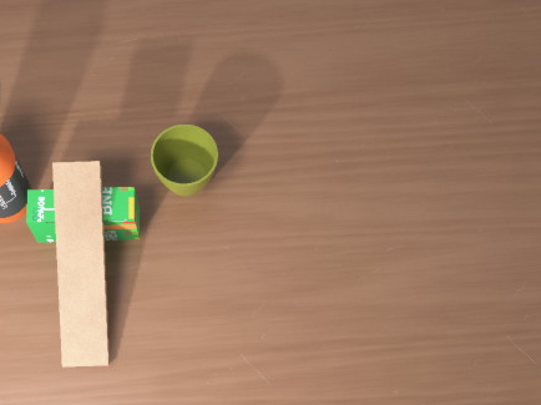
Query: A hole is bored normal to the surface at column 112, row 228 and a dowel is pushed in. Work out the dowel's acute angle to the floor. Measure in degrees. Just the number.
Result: 0
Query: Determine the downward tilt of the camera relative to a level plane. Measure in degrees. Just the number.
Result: 68
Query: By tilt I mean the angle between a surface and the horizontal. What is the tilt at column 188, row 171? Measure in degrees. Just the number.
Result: 0
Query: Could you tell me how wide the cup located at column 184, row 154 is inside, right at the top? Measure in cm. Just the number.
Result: 6.6
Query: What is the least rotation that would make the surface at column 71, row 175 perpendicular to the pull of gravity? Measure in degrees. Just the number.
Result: 25
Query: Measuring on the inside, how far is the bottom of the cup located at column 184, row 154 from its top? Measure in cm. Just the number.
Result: 5.9
